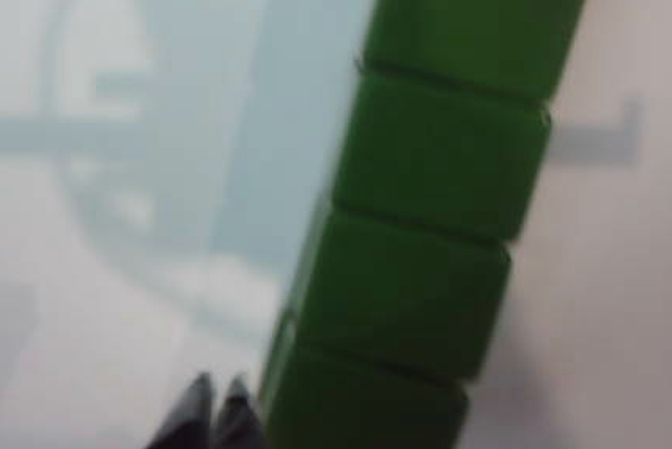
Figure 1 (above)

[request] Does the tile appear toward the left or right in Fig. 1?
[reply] Right
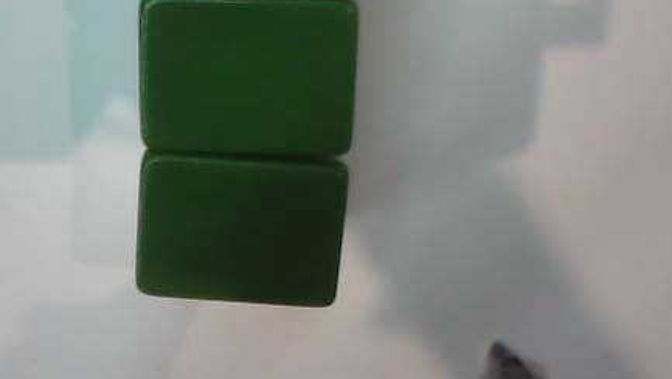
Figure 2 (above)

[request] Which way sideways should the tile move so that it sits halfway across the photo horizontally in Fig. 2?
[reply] Right
